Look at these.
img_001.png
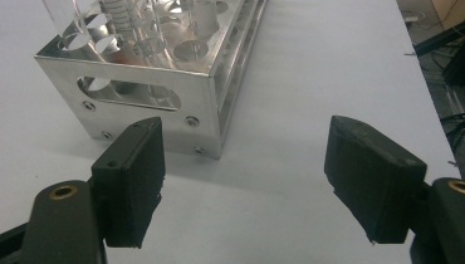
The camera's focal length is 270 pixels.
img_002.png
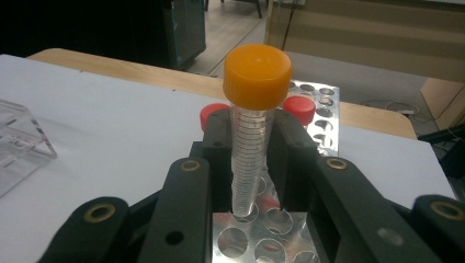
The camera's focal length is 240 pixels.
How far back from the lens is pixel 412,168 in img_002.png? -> Pixel 412,168 in img_002.png sits 30 centimeters from the camera.
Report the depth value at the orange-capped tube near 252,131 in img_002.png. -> As far as I can tell, the orange-capped tube near 252,131 in img_002.png is 8 centimeters from the camera.
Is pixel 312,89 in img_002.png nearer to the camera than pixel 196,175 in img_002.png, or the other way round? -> Looking at pixel 196,175 in img_002.png and pixel 312,89 in img_002.png, the camera sits closer to pixel 196,175 in img_002.png.
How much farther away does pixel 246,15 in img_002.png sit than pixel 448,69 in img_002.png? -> From the viewpoint, pixel 246,15 in img_002.png is farther than pixel 448,69 in img_002.png by approximately 199 centimeters.
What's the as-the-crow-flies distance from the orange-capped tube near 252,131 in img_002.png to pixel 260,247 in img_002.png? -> The distance of the orange-capped tube near 252,131 in img_002.png from pixel 260,247 in img_002.png is about 10 centimeters.
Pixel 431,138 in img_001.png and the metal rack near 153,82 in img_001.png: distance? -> From pixel 431,138 in img_001.png to the metal rack near 153,82 in img_001.png it is 19 centimeters.
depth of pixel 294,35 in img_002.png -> Measured from the camera, pixel 294,35 in img_002.png is 137 centimeters away.
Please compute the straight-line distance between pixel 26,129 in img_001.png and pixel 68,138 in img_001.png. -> The real-world distance between pixel 26,129 in img_001.png and pixel 68,138 in img_001.png is approximately 4 centimeters.
